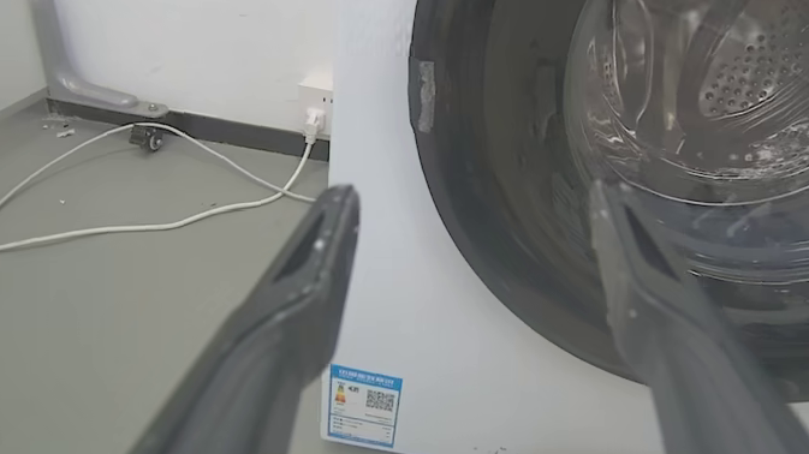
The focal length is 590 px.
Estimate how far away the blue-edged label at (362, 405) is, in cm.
58.2
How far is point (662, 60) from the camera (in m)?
0.43
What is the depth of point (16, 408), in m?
0.63
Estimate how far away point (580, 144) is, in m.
0.43
